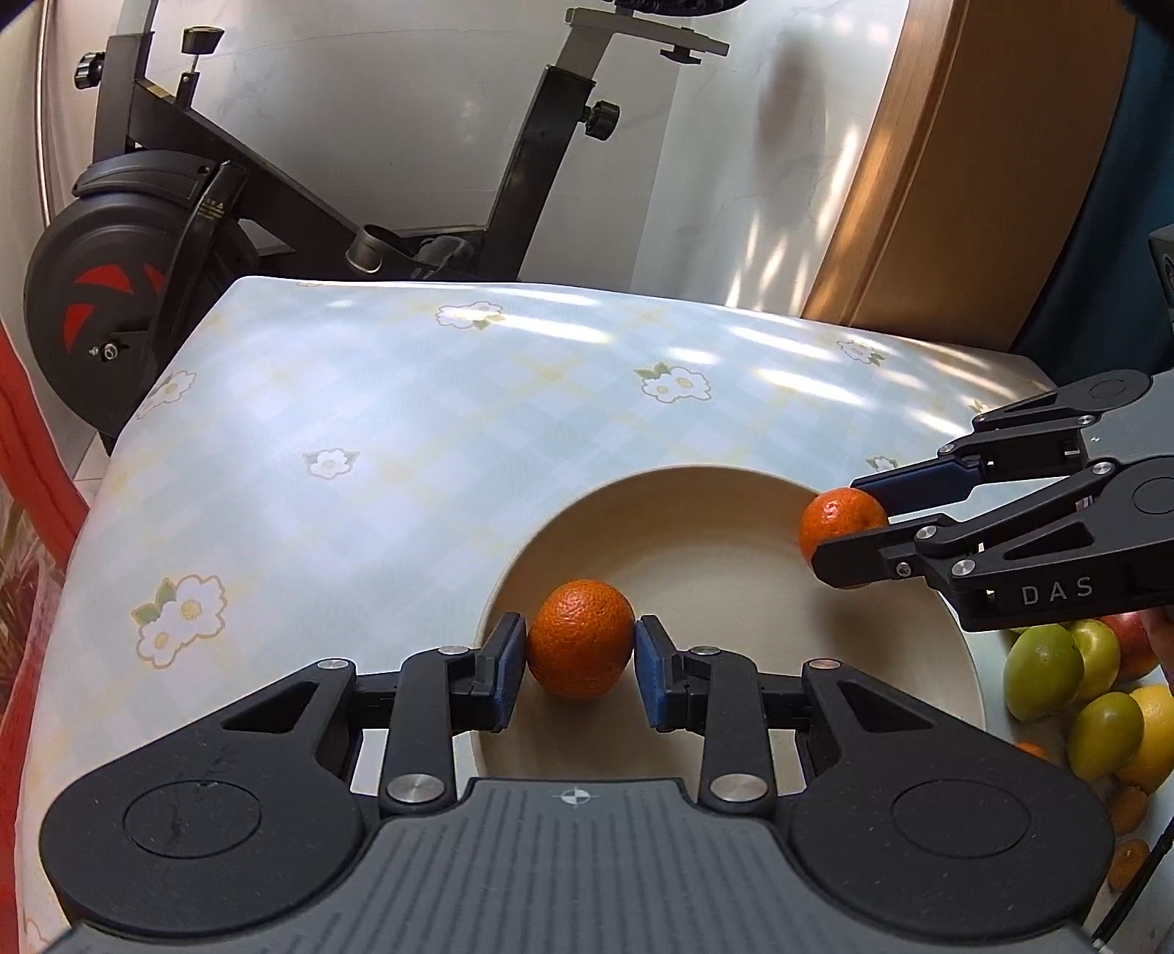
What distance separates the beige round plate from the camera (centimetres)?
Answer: It's 22.5 centimeters away.
